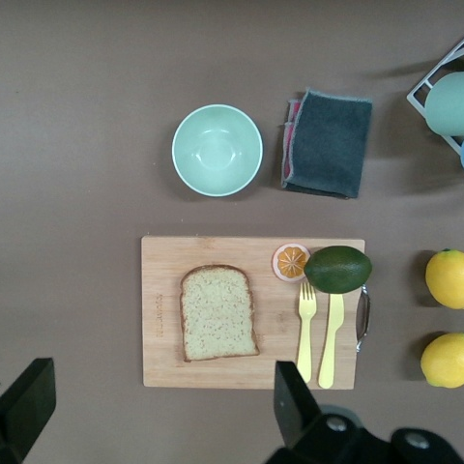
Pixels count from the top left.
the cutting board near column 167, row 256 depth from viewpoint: 56.1 centimeters
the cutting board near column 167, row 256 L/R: left
